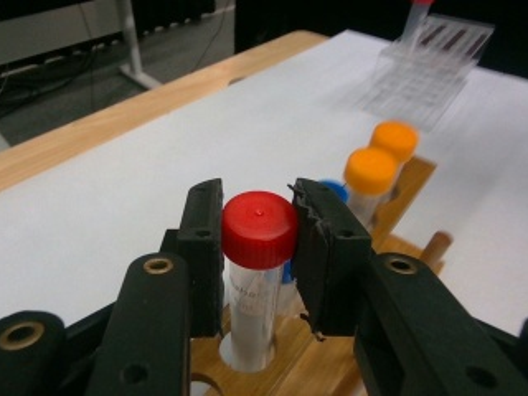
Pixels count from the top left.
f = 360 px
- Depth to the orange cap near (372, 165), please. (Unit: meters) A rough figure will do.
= 0.15
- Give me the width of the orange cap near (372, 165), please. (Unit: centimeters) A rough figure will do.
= 2
